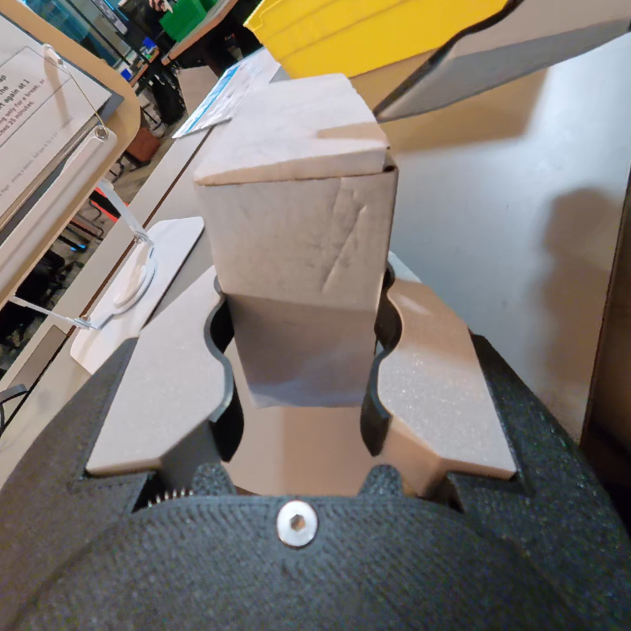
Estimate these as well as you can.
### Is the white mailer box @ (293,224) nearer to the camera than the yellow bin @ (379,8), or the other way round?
The white mailer box.

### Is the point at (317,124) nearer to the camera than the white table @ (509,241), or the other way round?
The point at (317,124).

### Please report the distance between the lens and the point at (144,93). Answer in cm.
~423.0 centimetres.

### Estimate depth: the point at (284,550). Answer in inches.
~2.0 inches.

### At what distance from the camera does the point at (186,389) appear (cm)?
~7.6 centimetres.

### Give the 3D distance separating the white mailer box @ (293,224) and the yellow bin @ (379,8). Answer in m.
~0.334 metres.

